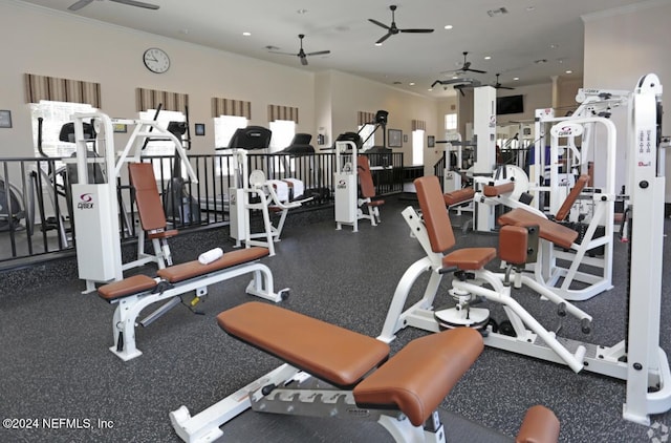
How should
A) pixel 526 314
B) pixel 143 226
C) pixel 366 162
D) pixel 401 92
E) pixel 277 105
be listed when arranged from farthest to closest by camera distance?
pixel 401 92
pixel 277 105
pixel 366 162
pixel 143 226
pixel 526 314

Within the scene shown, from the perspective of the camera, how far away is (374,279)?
407cm

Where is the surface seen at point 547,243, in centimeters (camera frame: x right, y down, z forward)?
(178, 18, 361)

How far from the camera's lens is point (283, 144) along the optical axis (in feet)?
35.6

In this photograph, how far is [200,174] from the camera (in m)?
8.73

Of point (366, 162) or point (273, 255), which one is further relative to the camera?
point (366, 162)

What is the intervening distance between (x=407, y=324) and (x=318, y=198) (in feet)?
16.3

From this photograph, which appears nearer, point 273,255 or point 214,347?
point 214,347

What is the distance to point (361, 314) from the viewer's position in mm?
3154

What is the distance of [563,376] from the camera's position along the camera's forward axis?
221 centimetres

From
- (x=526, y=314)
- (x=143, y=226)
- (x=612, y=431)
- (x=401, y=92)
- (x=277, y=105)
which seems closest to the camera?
(x=612, y=431)

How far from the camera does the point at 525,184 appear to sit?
493cm

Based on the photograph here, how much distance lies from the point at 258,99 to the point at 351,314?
7992mm

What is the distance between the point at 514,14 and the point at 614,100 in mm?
3292

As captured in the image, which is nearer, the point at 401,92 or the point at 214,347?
the point at 214,347

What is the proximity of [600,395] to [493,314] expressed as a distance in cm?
105

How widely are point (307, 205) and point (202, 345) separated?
198 inches

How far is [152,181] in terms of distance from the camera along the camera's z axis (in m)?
4.39

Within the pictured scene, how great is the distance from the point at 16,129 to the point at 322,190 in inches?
189

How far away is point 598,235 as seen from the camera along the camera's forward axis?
4.46 metres

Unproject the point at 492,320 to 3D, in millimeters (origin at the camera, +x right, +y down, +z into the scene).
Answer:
(958, 605, 2633)

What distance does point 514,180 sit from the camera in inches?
193

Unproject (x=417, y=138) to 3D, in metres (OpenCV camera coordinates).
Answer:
(3.01, -3.05, 15.77)
